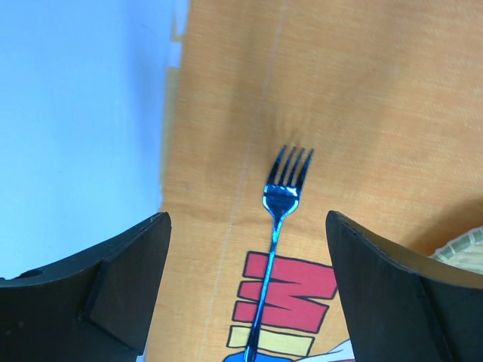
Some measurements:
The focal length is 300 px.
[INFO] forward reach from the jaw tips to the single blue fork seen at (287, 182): 4.0 cm
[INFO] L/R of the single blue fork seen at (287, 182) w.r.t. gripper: right
